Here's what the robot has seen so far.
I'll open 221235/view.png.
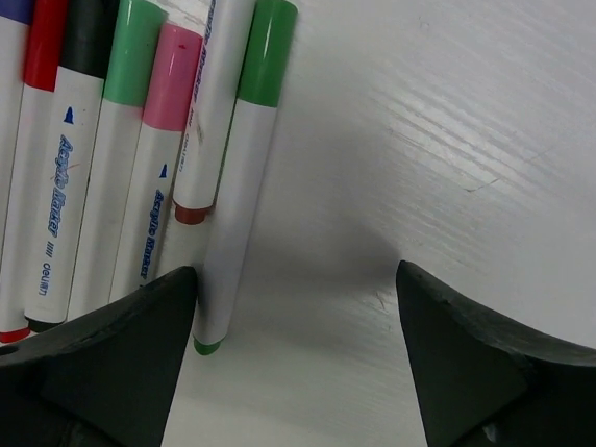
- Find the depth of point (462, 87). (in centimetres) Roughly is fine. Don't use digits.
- Thirteen centimetres.
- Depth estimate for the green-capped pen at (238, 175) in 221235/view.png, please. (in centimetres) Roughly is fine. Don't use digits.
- Fourteen centimetres.
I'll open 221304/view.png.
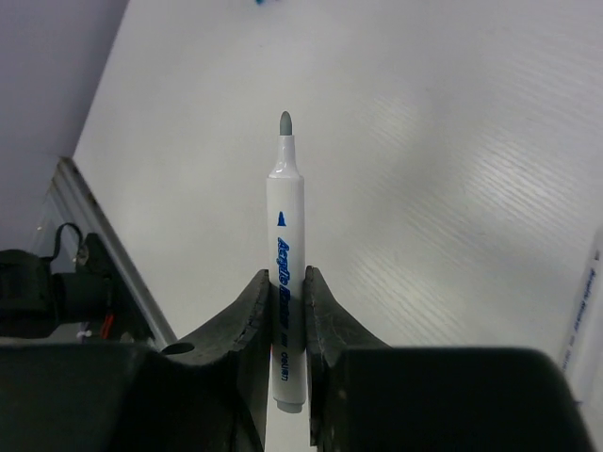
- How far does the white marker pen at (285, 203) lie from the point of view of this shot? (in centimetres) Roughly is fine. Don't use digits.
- Twelve centimetres.
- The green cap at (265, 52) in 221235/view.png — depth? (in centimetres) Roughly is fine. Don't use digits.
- Thirteen centimetres.
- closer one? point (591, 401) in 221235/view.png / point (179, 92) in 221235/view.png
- Point (591, 401) in 221235/view.png.
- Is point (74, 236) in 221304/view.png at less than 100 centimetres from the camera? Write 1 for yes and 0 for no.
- 1
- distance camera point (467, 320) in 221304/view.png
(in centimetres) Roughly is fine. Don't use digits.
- Twenty-two centimetres.
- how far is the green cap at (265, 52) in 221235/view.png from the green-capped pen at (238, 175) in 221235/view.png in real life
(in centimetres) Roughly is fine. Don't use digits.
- Four centimetres.
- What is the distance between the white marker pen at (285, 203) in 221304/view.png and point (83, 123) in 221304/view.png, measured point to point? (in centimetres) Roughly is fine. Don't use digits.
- Sixty-three centimetres.
